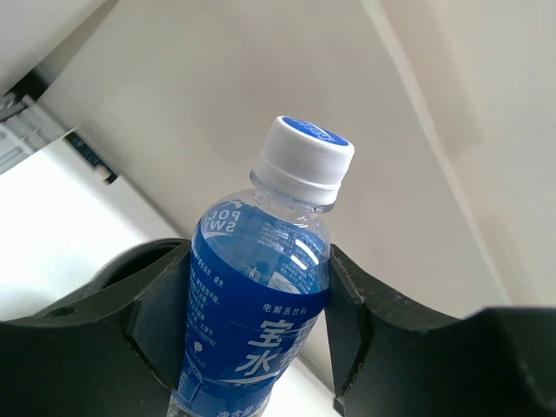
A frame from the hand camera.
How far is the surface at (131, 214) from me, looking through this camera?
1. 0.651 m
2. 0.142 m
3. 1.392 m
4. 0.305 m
1.
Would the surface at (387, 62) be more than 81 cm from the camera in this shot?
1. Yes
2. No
2.
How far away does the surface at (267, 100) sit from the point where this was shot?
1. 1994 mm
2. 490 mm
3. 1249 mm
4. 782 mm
2.
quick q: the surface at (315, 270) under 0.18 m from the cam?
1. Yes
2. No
1.
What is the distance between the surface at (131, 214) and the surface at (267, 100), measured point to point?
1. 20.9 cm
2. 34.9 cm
2.
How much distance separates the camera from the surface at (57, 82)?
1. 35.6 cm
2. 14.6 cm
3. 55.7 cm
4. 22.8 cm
3.
